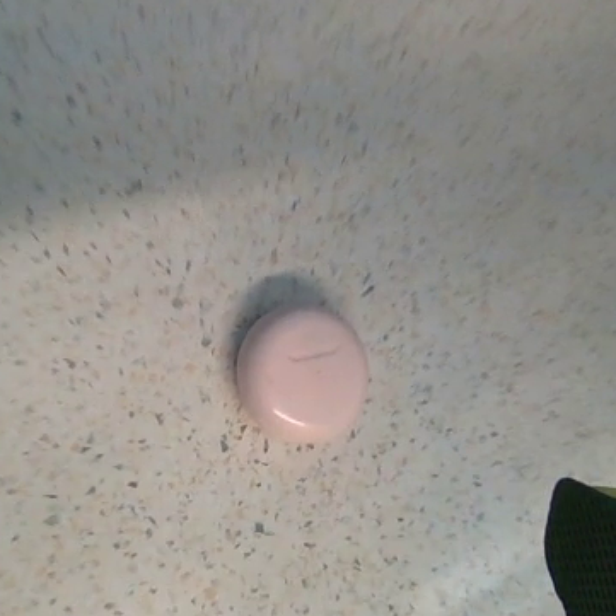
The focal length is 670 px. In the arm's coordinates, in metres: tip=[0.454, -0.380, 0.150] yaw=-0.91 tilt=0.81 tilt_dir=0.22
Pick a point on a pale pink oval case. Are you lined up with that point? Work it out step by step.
Pale pink oval case: pixel (301, 366)
Spot straight below the gripper: (63, 473)
Gap right in the picture ≈ 0.075 m
Gap up in the picture ≈ 0.036 m
Picture right, in the arm's axes = (cos(yaw), sin(yaw)) = (cos(-0.91), sin(-0.91)) = (0.614, -0.790)
Picture up, in the arm's axes = (-sin(yaw), cos(yaw)) = (0.790, 0.614)
Move = gap right · picture right + gap up · picture up = 0.075 · (0.614, -0.790) + 0.036 · (0.790, 0.614) = (0.074, -0.037) m
New position = tip + move = (0.454, -0.380) + (0.074, -0.037) = (0.528, -0.417) m
Length of the move = √(0.074² + (-0.037)²) = 0.083 m
Lined up (within 0.02 m)? 0.083 ≥ 0.02, so no
